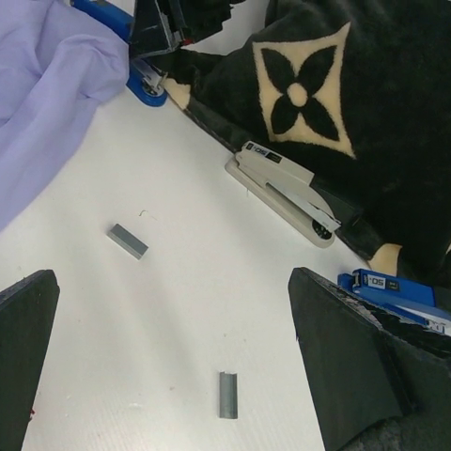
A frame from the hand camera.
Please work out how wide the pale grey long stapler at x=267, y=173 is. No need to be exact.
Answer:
0.06 metres
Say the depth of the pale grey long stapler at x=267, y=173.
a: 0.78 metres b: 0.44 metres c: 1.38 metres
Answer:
b: 0.44 metres
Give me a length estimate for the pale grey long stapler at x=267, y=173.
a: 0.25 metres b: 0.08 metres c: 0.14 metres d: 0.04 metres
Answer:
c: 0.14 metres
